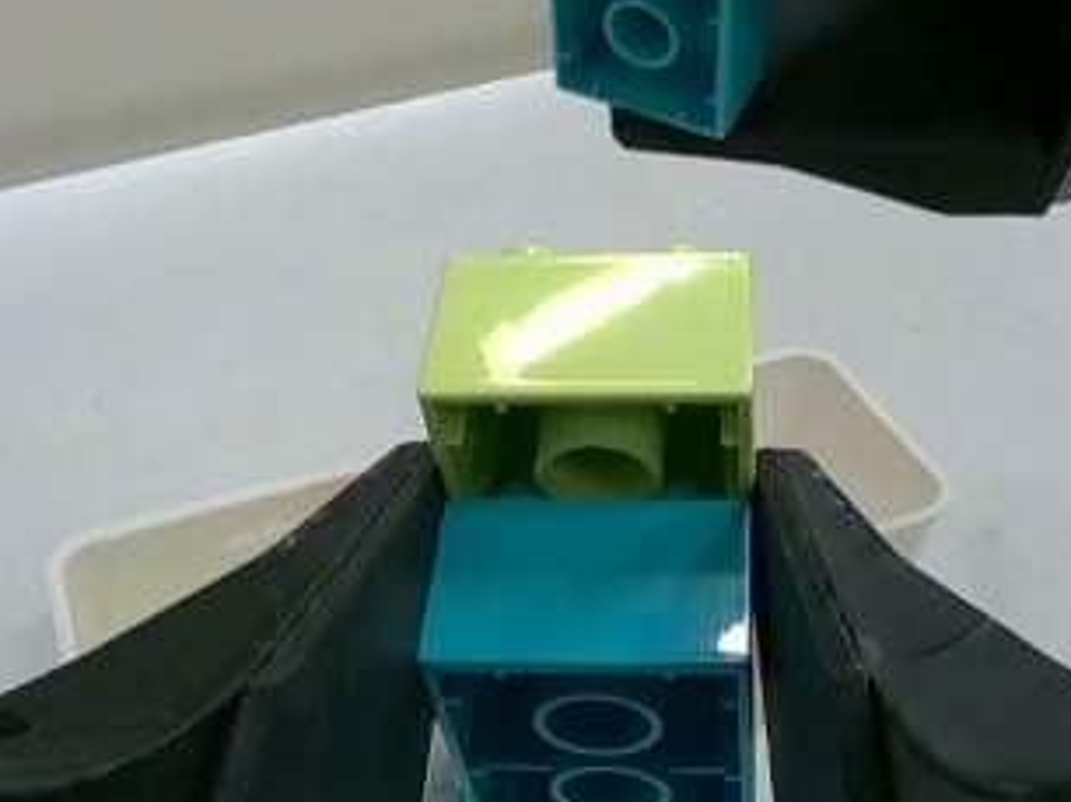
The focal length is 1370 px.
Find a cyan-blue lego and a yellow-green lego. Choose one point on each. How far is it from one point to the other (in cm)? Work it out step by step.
Cyan-blue lego: pixel (586, 639), depth ≈ 12.9 cm
Yellow-green lego: pixel (586, 372), depth ≈ 12.8 cm
Gap in the image plane ≈ 2.5 cm
Depth gap = 12.9 - 12.8 = 0.1 cm
Straight-line distance = √(gap in the image plane² + depth gap²) = √(2.5² + 0.1²) = 2.5 cm
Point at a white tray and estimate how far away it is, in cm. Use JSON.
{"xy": [113, 576], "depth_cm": 42.8}
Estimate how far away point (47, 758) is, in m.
0.066
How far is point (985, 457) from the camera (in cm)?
57.2
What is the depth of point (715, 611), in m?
0.130
